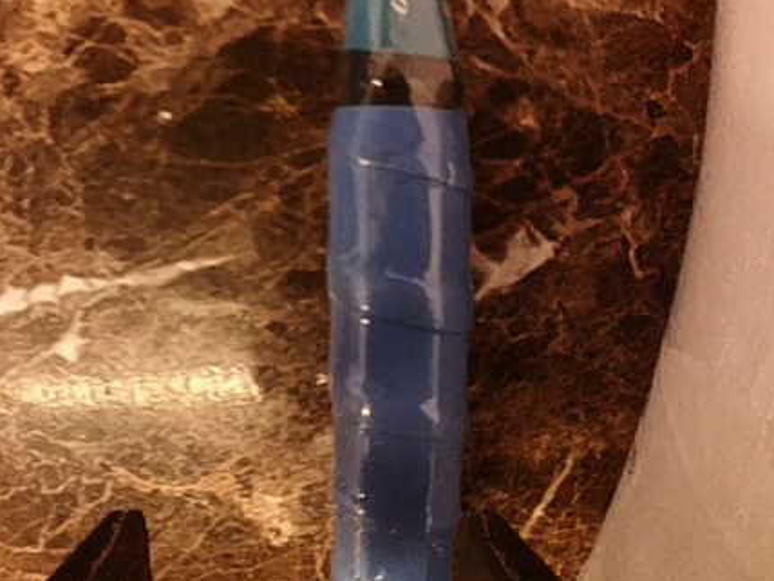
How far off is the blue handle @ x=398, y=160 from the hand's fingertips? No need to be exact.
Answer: 0.07 m
